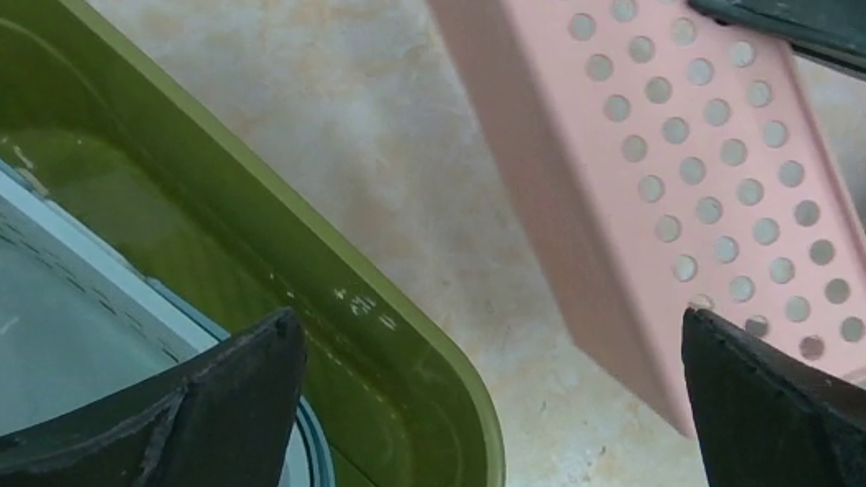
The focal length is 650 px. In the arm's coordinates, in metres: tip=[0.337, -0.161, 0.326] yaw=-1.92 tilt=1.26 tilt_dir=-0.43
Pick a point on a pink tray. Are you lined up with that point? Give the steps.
Pink tray: pixel (670, 172)
Spot straight below the gripper: (387, 436)
Offset right in the picture ≈ 0.071 m
Offset up in the picture ≈ 0.067 m
Picture right, in the arm's axes = (cos(yaw), sin(yaw)) = (cos(-1.92), sin(-1.92)) = (-0.342, -0.940)
Picture up, in the arm's axes = (-sin(yaw), cos(yaw)) = (0.940, -0.342)
Move = offset right * picture right + offset up * picture up = 0.071 * (-0.342, -0.940) + 0.067 * (0.940, -0.342) = (0.039, -0.090) m
Goal = tip + move = (0.337, -0.161) + (0.039, -0.090) = (0.376, -0.251) m
Distance to move = sqrt(0.039^2 + (-0.090)^2) = 0.098 m
Lined up (within 0.02 m)? 0.098 >= 0.02, so no
